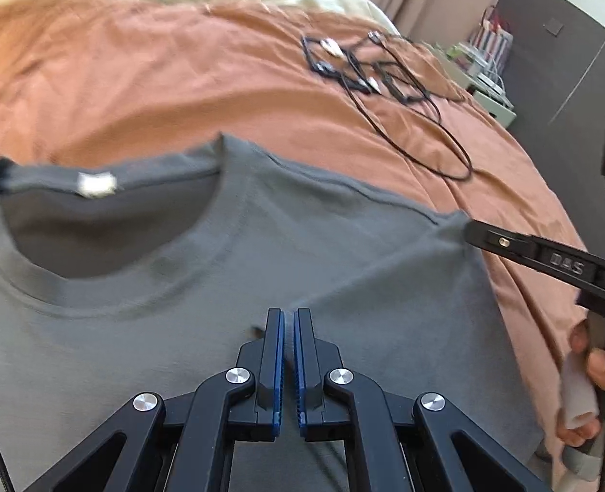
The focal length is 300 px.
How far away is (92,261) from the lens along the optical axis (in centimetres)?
12.2

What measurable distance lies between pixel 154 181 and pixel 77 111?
11.6cm

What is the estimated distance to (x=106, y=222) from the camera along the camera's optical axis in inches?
5.24

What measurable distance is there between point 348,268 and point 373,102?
22.5 cm

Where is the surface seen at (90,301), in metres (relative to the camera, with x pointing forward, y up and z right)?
(0.112, -0.027, -0.099)

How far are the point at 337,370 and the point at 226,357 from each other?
0.063 m

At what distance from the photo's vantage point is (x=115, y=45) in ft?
0.743

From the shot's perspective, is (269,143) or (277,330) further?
(269,143)

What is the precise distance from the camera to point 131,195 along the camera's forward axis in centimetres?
14.7

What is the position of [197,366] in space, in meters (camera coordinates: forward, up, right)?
(0.117, -0.053, -0.045)

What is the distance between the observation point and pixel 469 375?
15.2 cm

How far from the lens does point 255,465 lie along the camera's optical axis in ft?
0.327

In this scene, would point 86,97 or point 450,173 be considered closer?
point 86,97

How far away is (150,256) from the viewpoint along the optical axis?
13.5 cm

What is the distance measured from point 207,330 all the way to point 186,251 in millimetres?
42

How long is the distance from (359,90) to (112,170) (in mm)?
283

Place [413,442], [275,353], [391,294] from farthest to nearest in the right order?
[391,294]
[275,353]
[413,442]

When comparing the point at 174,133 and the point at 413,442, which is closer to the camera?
the point at 413,442

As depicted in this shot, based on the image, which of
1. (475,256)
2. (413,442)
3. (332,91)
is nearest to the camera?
(413,442)

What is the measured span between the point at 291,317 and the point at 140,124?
0.553 feet

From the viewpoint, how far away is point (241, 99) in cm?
22.3

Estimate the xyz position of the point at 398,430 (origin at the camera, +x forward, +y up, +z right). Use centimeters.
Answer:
(6.5, -4.9, 2.6)

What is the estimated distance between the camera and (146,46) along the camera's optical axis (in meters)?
0.239
